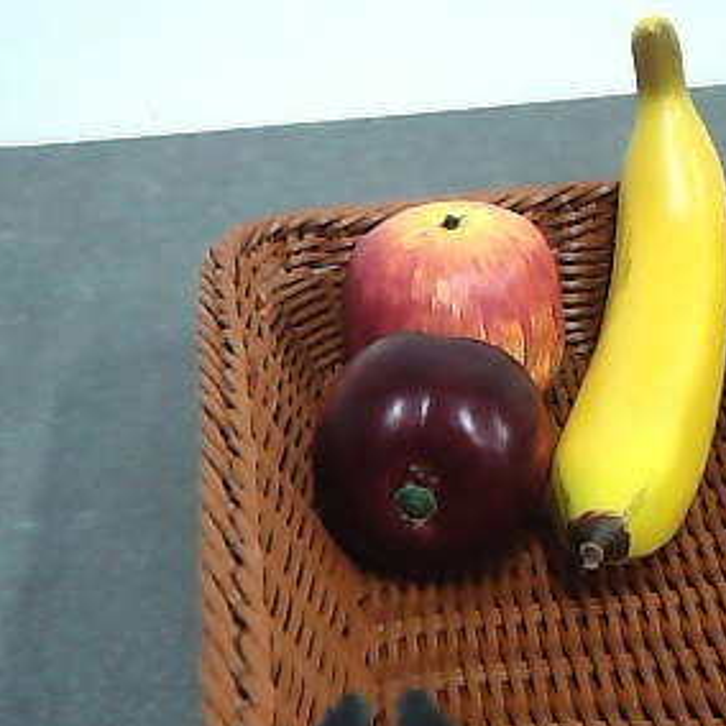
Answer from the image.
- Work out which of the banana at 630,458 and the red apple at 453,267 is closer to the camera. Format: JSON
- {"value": "banana"}
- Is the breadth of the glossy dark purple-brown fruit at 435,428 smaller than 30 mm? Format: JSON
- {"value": false}
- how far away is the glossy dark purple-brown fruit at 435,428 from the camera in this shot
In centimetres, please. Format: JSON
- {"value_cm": 28.8}
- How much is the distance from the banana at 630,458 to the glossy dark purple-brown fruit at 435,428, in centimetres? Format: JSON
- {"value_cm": 5.0}
